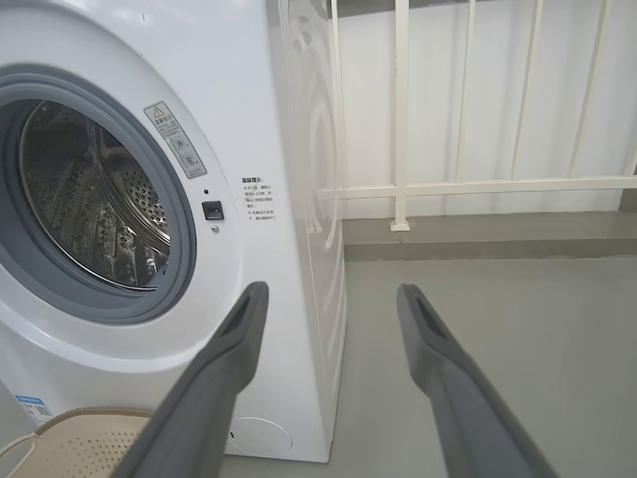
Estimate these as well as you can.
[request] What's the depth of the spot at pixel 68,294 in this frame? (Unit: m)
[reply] Approximately 0.47 m
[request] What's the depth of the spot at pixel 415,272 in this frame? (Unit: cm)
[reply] Approximately 102 cm
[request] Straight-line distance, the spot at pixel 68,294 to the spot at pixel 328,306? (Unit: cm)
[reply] Approximately 39 cm
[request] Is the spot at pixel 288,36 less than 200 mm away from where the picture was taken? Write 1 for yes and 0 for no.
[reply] 0
